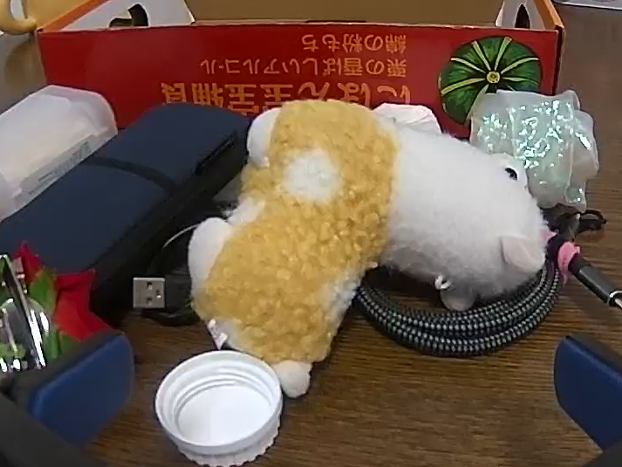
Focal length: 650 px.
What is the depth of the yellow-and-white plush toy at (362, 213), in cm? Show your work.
Real size ≈ 12.1 cm
Edges: (192, 298), (485, 153)
Size in pixels = √((485 − 192)² + (298 − 153)²) = 327 px
Distance = focal length × real size ÷ size in pixels = 650 × 12.1 ÷ 327 = 24.1 cm
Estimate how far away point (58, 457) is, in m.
0.067
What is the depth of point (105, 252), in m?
0.242
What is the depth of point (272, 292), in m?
0.208
